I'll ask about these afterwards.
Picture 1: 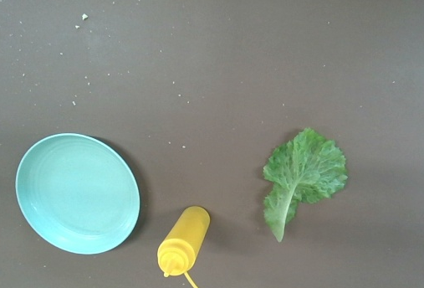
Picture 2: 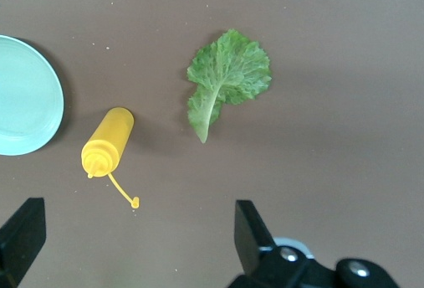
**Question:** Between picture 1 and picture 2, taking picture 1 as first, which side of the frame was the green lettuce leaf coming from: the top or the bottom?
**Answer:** The bottom

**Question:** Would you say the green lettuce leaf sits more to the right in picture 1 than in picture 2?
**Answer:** Yes

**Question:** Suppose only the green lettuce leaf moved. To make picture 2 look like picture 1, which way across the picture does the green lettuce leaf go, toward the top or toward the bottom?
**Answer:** Toward the bottom

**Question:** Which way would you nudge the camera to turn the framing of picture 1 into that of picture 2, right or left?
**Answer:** Right

